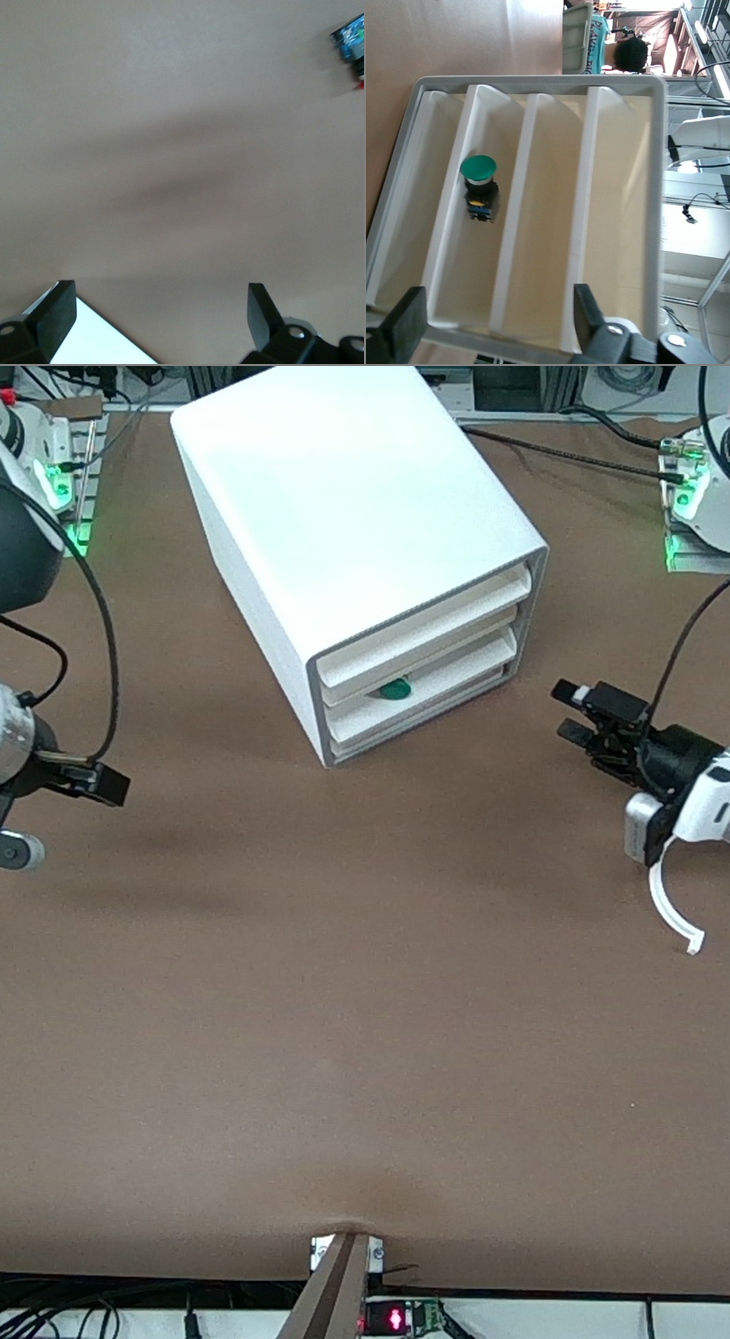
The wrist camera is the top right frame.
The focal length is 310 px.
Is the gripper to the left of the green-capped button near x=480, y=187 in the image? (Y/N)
N.
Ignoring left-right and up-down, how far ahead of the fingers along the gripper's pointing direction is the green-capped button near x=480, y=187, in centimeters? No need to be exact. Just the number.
18
